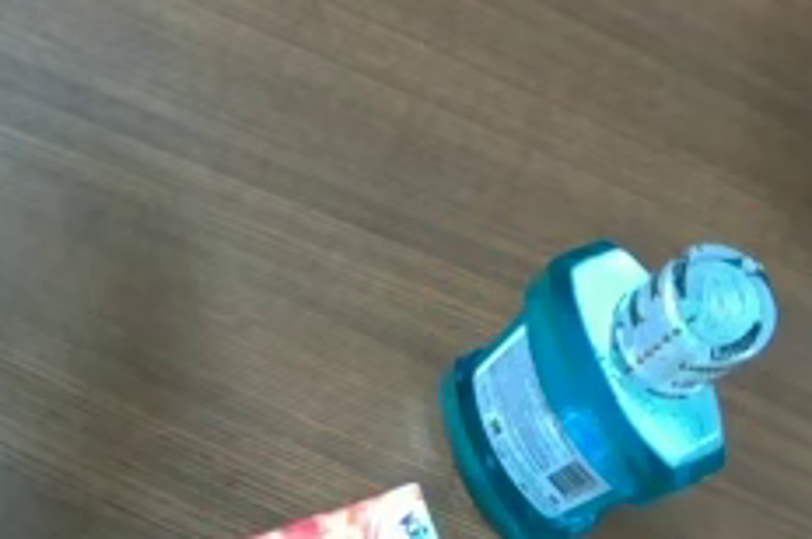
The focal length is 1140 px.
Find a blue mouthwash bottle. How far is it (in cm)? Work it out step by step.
Pixel: (582, 400)
Edge pixels: (560, 261), (668, 492)
Size in pixels = √((668 − 560)² + (492 − 261)²) = 255 px
Real size ≈ 7.2 cm
Distance = focal length × real size ÷ size in pixels = 1140 × 7.2 ÷ 255 = 32.2 cm
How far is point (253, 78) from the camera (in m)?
0.46
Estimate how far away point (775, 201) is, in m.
0.51
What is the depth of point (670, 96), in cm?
51.5
